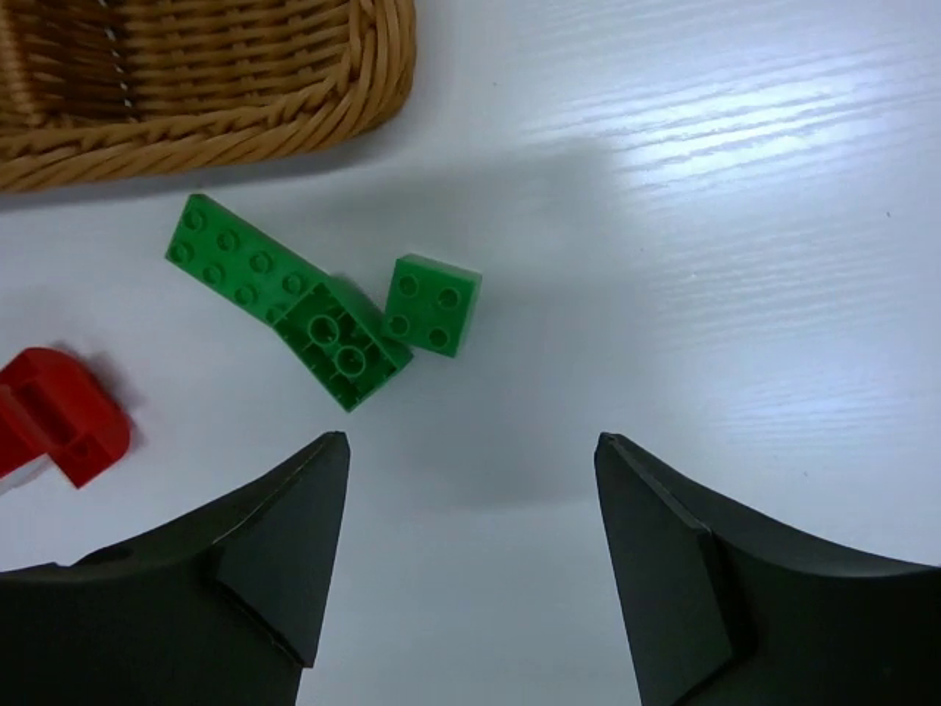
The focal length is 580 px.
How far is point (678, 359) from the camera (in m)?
0.23
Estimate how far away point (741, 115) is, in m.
0.20
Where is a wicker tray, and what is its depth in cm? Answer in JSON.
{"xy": [119, 88], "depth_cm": 21.6}
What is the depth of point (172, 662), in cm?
6.4
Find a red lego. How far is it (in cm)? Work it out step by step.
Position in the image: (56, 412)
Edges: (65, 353), (65, 474)
Size in the image = 474 - 353 = 121 px
True size: about 5.4 cm
Distance = focal length * true size / size in the image = 580 * 5.4 / 121 = 25.9 cm
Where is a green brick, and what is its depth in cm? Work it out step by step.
Position in the image: (331, 327)
Edges: (305, 295), (382, 384)
Size in the image = sqrt((382 - 305)^2 + (384 - 295)^2) = 118 px
True size: about 4.6 cm
Distance = focal length * true size / size in the image = 580 * 4.6 / 118 = 22.6 cm
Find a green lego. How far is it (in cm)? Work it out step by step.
Position in the image: (433, 294)
Edges: (417, 346), (441, 263)
Size in the image = sqrt((441 - 417)^2 + (346 - 263)^2) = 86 px
True size: about 3.3 cm
Distance = focal length * true size / size in the image = 580 * 3.3 / 86 = 22.3 cm
